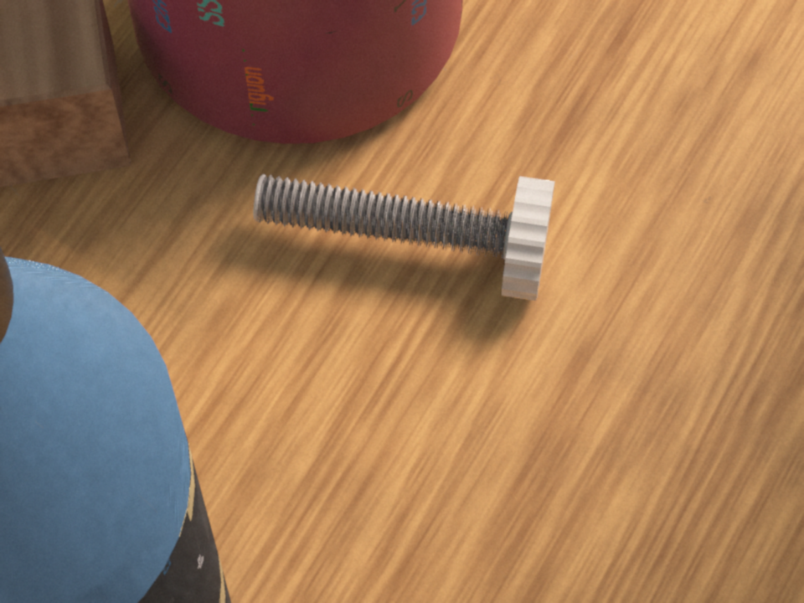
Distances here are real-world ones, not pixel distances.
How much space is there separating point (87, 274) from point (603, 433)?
131mm

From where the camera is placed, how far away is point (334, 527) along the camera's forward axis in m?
0.434

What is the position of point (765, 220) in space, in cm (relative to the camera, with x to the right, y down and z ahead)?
(9.0, -2.0, 47.0)

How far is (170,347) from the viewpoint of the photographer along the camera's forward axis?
45.5 cm

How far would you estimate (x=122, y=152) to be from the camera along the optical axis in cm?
47.0

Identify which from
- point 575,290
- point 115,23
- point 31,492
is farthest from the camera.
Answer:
point 115,23

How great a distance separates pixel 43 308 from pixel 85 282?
0.106 ft

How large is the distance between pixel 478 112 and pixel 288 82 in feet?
0.192

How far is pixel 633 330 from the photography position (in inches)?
17.97

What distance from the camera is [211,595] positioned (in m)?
0.352

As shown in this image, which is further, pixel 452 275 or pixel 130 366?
pixel 452 275

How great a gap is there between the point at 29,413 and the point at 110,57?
0.694 ft

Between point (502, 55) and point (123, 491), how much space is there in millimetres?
237

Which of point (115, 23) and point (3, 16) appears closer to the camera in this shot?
point (3, 16)

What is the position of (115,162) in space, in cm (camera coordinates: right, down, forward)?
(-7.2, -3.5, 47.3)

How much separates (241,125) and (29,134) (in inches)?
2.04

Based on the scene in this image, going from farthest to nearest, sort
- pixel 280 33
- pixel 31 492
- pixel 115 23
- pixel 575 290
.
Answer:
pixel 115 23 → pixel 575 290 → pixel 280 33 → pixel 31 492

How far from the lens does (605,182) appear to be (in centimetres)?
47.5

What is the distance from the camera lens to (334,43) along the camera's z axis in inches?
17.20

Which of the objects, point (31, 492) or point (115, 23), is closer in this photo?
point (31, 492)

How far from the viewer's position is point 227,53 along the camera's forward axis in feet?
1.449

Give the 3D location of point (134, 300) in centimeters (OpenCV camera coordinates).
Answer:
(-6.5, 0.0, 46.0)

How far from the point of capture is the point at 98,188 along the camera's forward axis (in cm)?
47.5
